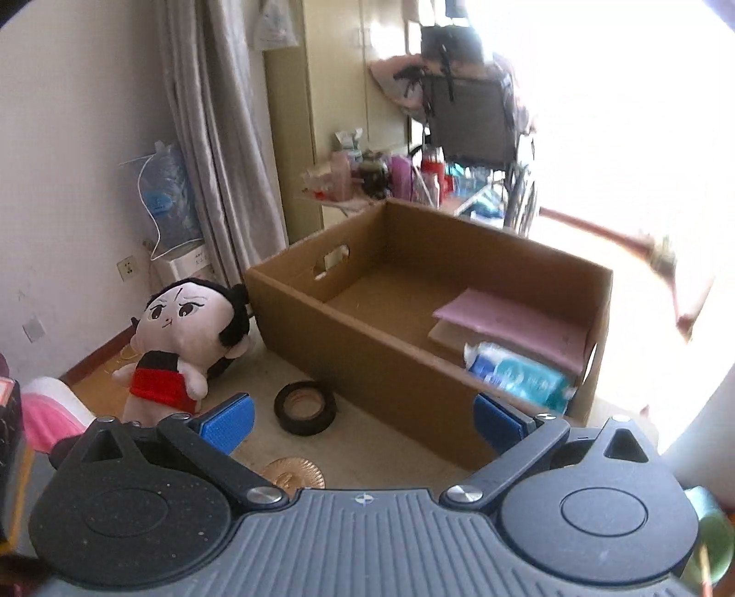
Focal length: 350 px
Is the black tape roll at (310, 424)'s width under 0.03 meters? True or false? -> false
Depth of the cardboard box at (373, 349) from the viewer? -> 28.8 centimeters
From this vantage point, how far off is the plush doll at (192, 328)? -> 33.6 centimeters
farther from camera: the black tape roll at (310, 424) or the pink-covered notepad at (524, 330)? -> the pink-covered notepad
